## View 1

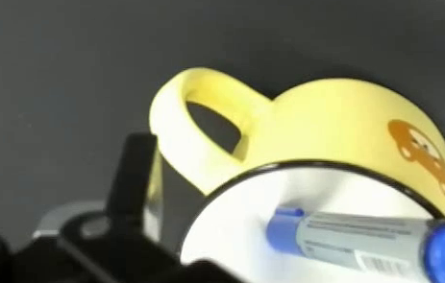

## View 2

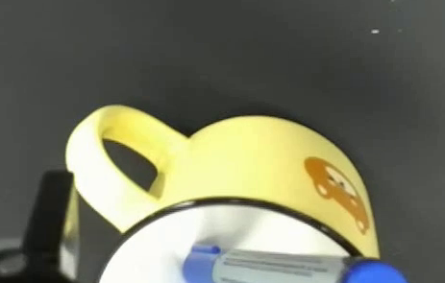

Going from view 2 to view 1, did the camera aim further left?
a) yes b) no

a) yes

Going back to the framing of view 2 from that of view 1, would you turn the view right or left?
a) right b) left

a) right

